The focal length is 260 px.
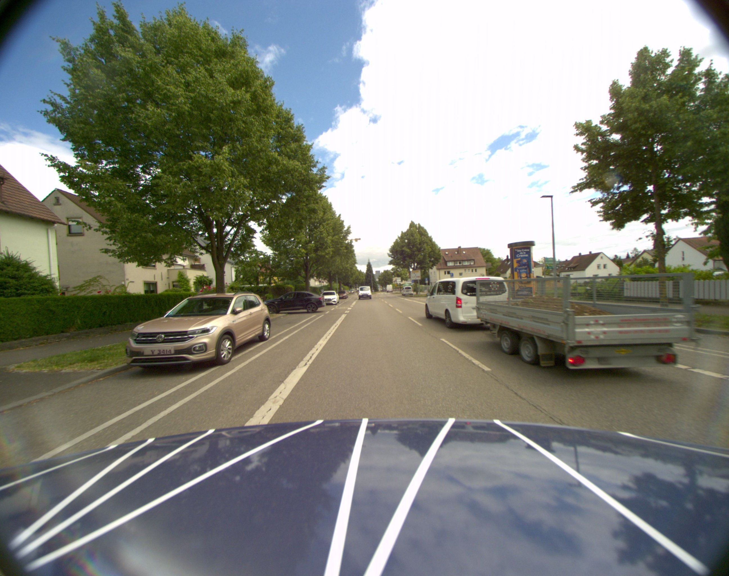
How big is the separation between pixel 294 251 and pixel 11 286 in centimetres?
1573

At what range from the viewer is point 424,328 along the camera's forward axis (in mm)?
10419

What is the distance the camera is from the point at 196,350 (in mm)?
4904

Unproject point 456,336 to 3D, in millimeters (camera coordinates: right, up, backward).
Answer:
(2982, -1506, -8473)

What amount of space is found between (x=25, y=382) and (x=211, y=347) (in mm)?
3502

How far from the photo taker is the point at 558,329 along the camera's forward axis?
3.91 m

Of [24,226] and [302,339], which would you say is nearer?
[302,339]

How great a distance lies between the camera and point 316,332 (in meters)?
10.2

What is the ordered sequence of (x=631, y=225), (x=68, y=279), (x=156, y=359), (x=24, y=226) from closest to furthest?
(x=156, y=359)
(x=631, y=225)
(x=24, y=226)
(x=68, y=279)

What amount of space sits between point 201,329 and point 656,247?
1456 centimetres

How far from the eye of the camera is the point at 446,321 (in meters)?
9.53

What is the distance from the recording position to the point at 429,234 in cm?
4313

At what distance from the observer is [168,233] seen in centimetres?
910

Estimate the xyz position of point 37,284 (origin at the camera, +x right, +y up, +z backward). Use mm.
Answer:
(-15745, 294, -12276)

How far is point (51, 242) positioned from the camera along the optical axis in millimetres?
16872

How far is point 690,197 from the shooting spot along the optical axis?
8978mm

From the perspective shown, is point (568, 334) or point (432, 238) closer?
point (568, 334)

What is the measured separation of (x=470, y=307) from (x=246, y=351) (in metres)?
6.55

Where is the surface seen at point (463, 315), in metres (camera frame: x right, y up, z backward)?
(2.94, -0.73, -7.71)

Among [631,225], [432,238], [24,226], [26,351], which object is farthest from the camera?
[432,238]

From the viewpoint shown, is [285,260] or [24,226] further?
[285,260]

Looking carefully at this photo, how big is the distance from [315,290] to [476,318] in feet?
143

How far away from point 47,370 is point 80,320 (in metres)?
4.50
